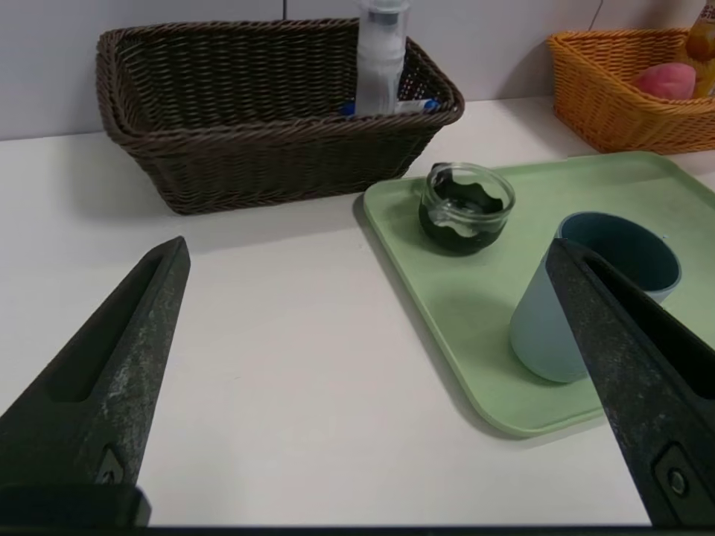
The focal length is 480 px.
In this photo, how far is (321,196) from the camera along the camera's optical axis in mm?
454

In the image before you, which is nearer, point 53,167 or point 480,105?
point 53,167

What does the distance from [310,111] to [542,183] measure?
264 millimetres

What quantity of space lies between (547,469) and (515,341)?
0.085 m

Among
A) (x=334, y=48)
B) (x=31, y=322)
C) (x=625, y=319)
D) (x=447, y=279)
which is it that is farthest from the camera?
(x=334, y=48)

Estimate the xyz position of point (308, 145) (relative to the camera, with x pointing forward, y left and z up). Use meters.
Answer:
(0.377, 0.039, 0.097)

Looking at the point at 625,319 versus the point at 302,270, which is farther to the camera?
the point at 302,270

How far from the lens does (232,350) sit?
1.076ft

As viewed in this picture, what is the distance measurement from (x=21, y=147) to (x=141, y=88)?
0.138m

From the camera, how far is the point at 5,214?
0.390m

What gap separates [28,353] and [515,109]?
601mm

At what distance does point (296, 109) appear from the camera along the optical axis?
1.756 feet

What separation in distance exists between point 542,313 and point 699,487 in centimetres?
24.5

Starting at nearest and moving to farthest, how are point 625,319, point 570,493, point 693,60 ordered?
point 625,319 < point 570,493 < point 693,60

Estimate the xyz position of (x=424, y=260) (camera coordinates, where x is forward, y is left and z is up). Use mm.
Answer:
(408, -56, 6)

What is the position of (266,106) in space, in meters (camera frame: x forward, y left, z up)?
(0.518, 0.100, 0.176)

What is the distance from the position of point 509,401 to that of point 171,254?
0.275m

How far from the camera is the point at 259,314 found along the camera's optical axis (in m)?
0.352

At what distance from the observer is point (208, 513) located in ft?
0.842

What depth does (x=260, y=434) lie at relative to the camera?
0.290 m

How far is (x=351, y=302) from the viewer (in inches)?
14.59

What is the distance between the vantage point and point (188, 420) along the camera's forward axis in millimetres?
290

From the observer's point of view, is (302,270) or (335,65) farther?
(335,65)
